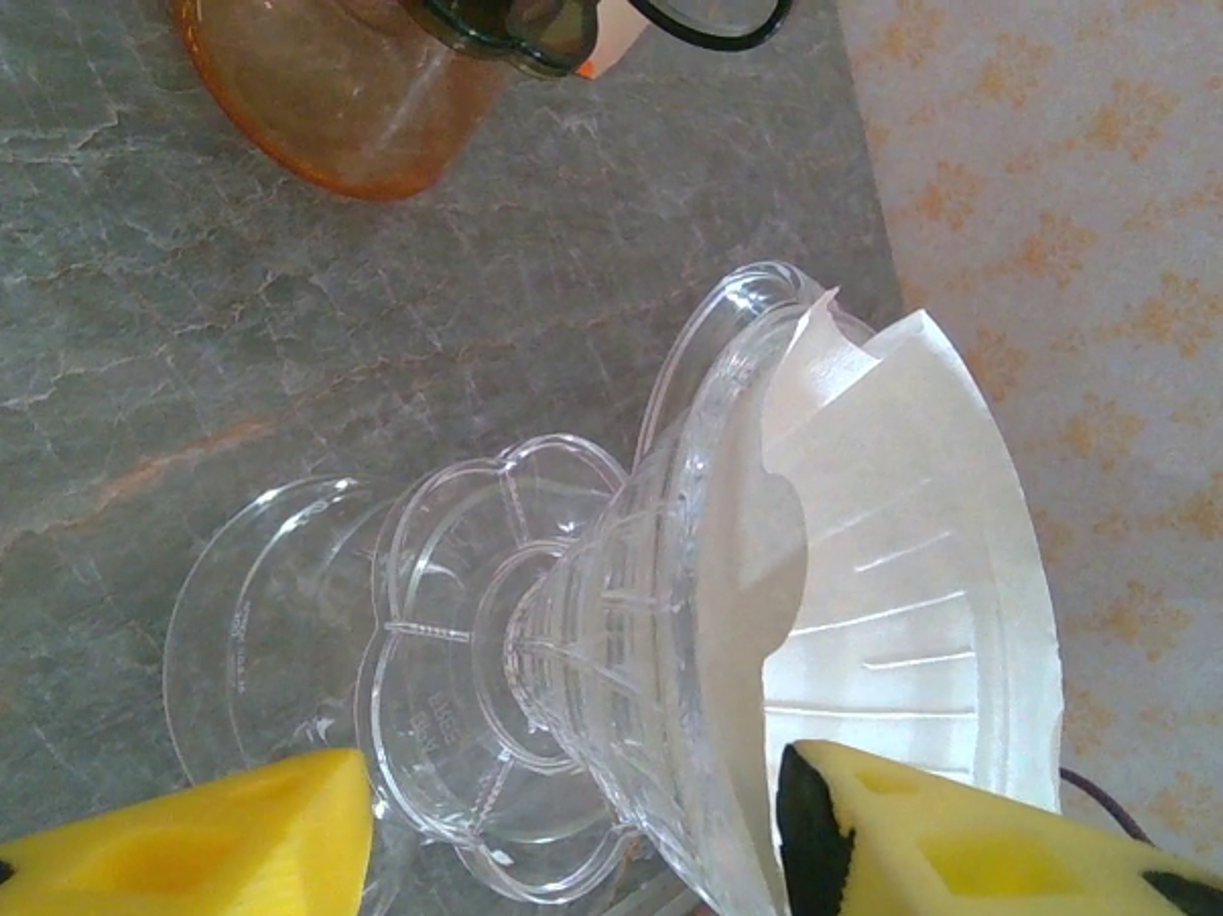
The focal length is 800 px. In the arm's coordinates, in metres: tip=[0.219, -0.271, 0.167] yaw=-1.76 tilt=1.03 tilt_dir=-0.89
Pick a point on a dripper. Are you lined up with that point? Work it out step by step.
Dripper: at (594, 671)
Going straight down, the gripper lands at: (572, 785)
Offset right in the picture ≈ 0.013 m
Offset up in the picture ≈ 0.014 m
Picture right, in the arm's axes = (cos(yaw), sin(yaw)) = (cos(-1.76), sin(-1.76)) = (-0.188, -0.982)
Picture up, in the arm's axes = (-sin(yaw), cos(yaw)) = (0.982, -0.188)
Move = offset right * picture right + offset up * picture up = 0.013 * (-0.188, -0.982) + 0.014 * (0.982, -0.188) = (0.011, -0.015) m
Goal = tip + move = (0.219, -0.271) + (0.011, -0.015) = (0.230, -0.286) m
Distance to move = sqrt(0.011^2 + (-0.015)^2) = 0.019 m
Lined up (within 0.02 m)? 0.019 < 0.02, so yes
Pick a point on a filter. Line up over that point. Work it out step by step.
Filter: at (898, 590)
Going straight down, the gripper lands at: (572, 785)
Offset right in the picture ≈ 0.089 m
Offset up in the picture ≈ 0.030 m
Picture right, in the arm's axes = (cos(yaw), sin(yaw)) = (cos(-1.76), sin(-1.76)) = (-0.188, -0.982)
Picture up, in the arm's axes = (-sin(yaw), cos(yaw)) = (0.982, -0.188)
Move = offset right * picture right + offset up * picture up = 0.089 * (-0.188, -0.982) + 0.030 * (0.982, -0.188) = (0.013, -0.093) m
Goal = tip + move = (0.219, -0.271) + (0.013, -0.093) = (0.232, -0.364) m
Distance to move = sqrt(0.013^2 + (-0.093)^2) = 0.094 m
Lined up before moving (within 0.02 m)? 0.094 >= 0.02, so no
